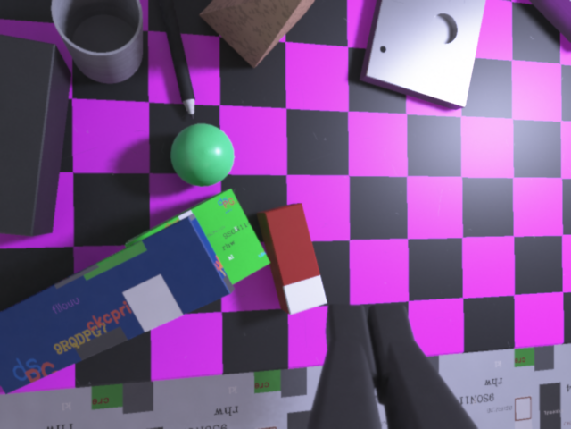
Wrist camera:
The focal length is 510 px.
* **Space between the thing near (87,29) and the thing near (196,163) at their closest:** 0.049 m
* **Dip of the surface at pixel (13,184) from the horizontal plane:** 0°
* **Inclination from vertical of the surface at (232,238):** 90°
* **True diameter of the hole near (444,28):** 0.023 m
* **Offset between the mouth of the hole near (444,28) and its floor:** 0.006 m
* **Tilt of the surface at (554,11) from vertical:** 0°
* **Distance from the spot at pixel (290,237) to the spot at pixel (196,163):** 0.077 m
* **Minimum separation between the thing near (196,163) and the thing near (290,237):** 0.033 m
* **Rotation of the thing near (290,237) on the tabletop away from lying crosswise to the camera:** 76°
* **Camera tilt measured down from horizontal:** 75°
